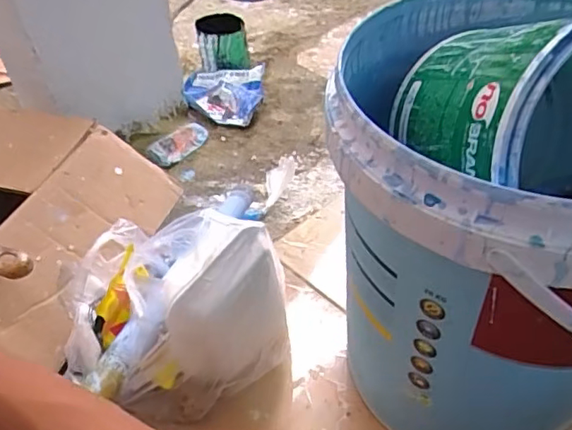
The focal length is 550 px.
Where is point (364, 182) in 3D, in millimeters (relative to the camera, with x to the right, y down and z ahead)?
(51, -21, 358)

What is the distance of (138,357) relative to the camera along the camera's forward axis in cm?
50.7

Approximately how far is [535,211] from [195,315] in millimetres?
328

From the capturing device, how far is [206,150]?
97.1 cm

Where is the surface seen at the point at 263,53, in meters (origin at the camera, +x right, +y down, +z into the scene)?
(-0.050, -0.353, 1.205)

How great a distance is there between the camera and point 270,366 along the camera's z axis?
594 mm

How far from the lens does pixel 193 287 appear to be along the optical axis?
19.75 inches

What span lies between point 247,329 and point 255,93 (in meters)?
0.596

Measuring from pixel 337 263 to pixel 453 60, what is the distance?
0.379 metres

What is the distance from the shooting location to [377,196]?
1.161 ft

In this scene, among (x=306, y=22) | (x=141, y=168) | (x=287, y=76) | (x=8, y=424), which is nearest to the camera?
(x=8, y=424)

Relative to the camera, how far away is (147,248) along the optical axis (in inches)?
21.31

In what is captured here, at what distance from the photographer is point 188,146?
97.9cm

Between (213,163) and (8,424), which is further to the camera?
(213,163)

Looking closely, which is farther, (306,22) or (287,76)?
(306,22)

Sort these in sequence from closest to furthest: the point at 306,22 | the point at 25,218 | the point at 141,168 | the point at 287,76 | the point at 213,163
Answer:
the point at 25,218 < the point at 141,168 < the point at 213,163 < the point at 287,76 < the point at 306,22

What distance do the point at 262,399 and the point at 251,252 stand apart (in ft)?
0.606

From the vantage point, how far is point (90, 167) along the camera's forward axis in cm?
71.4

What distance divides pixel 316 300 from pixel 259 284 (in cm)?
19.0

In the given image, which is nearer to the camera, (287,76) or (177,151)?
(177,151)

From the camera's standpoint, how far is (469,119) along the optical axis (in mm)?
362

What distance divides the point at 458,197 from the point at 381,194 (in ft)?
0.168

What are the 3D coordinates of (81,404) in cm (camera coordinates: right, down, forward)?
(-12.1, 11.1, 32.5)
